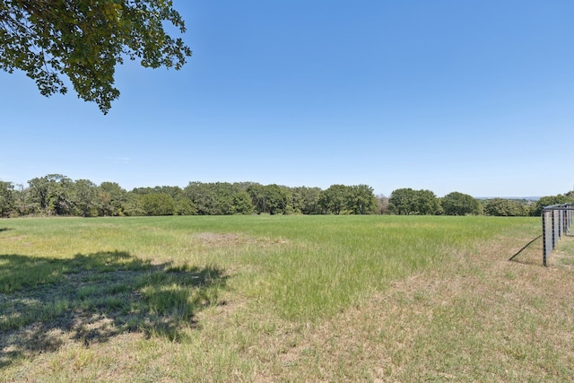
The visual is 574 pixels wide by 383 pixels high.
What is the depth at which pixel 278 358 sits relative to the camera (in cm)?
324

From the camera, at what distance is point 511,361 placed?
3102mm

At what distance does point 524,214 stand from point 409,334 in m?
98.9

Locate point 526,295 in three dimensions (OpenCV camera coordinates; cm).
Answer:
(516, 224, 537)

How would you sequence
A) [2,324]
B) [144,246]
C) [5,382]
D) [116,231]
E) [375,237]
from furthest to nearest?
[116,231]
[375,237]
[144,246]
[2,324]
[5,382]

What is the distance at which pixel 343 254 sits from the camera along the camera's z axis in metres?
9.83

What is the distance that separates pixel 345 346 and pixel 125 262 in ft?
28.0

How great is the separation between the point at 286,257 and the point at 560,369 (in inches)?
280

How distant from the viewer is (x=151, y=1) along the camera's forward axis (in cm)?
545

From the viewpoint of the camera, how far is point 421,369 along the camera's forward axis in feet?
9.78

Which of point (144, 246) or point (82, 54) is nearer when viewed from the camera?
point (82, 54)

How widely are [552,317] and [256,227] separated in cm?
1989

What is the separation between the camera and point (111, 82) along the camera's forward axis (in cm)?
615

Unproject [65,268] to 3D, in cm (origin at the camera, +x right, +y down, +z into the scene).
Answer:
(-709, 246, 796)

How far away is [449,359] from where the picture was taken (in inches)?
124

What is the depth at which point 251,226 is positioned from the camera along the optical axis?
78.0ft

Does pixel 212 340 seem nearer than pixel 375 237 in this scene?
Yes

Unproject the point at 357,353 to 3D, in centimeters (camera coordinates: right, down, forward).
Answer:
(94, 216, 332)

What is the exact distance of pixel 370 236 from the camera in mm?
15242

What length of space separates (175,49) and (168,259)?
23.5 ft

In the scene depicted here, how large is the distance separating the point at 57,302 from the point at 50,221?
143ft

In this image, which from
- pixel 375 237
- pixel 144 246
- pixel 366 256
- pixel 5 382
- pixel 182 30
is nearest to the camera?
pixel 5 382

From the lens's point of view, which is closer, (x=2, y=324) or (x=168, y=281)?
(x=2, y=324)
